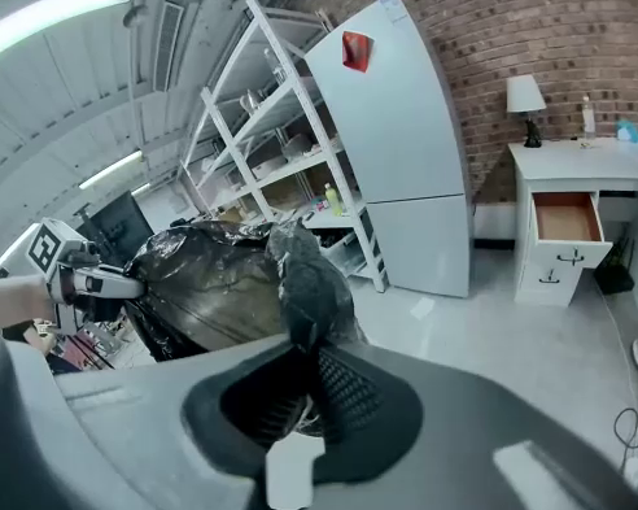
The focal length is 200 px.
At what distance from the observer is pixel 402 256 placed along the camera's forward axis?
1.158 metres

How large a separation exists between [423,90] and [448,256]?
2.607 ft

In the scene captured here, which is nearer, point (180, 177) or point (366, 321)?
point (366, 321)

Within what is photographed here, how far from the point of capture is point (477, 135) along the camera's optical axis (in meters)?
0.919

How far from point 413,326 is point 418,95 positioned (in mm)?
1175

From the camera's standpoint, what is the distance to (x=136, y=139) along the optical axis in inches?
94.96

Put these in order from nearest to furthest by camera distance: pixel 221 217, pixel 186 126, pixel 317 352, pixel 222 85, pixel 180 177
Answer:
1. pixel 317 352
2. pixel 222 85
3. pixel 221 217
4. pixel 186 126
5. pixel 180 177

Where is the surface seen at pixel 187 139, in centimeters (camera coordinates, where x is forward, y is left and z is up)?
(307.7, 264.7, 231.2)

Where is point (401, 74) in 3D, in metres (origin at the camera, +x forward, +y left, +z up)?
(0.556, -0.333, 0.686)

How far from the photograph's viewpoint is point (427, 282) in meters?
1.154

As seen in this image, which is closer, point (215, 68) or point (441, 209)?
point (441, 209)

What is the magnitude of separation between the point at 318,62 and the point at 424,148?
63.8 cm

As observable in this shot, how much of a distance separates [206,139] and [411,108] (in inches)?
96.90

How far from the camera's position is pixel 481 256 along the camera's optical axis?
123.9 cm

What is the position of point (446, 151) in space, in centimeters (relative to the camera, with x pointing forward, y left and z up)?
(65.9, -52.3, 40.8)

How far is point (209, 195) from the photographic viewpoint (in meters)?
3.337

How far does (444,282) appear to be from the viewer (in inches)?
42.14

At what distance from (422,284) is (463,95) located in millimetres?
1204

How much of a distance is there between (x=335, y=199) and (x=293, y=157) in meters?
0.757

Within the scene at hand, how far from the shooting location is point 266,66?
1.125m

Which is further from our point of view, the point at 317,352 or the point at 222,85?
the point at 222,85

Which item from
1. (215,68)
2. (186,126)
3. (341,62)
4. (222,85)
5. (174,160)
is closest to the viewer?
(341,62)

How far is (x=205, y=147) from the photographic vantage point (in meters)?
2.290
